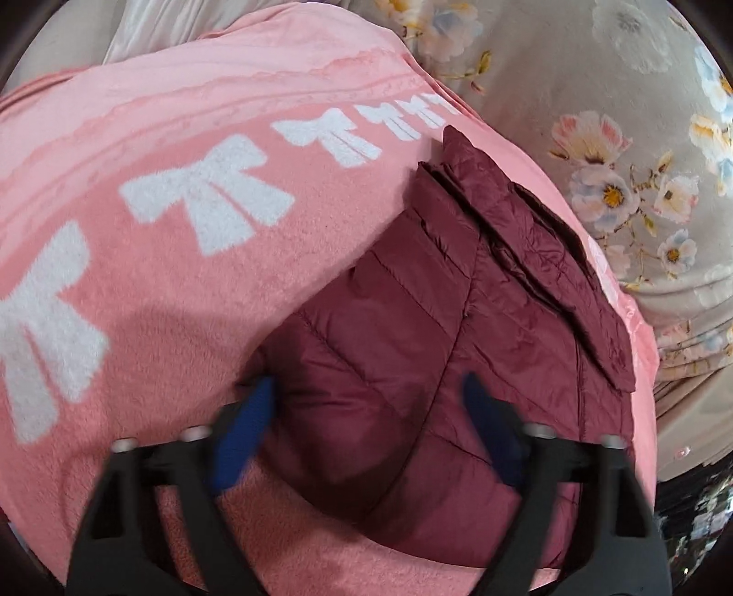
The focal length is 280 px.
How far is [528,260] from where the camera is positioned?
0.28 m

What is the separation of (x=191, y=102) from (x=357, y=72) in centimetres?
32.7

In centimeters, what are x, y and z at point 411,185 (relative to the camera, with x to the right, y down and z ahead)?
(4.5, -11.5, 26.9)

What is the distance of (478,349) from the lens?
17.4 cm

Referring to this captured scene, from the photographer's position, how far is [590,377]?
0.820ft

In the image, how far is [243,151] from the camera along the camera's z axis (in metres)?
0.18

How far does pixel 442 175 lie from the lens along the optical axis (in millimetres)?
260

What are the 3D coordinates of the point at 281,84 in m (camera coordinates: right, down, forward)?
(-0.109, -0.273, 0.271)

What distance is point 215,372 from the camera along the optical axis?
0.11m

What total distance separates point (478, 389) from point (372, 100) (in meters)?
0.43

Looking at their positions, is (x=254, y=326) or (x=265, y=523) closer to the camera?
(x=265, y=523)

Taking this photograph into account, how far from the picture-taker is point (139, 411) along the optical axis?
0.08 meters

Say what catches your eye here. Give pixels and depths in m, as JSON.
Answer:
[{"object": "dark red quilted jacket", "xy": [435, 348], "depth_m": 0.157}, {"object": "pink blanket", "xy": [183, 293], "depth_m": 0.115}]

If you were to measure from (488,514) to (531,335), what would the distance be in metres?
0.17

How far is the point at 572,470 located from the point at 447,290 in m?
0.16

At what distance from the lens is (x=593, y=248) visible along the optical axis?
596 millimetres

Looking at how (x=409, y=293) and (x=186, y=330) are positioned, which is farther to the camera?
(x=409, y=293)

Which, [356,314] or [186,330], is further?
[356,314]
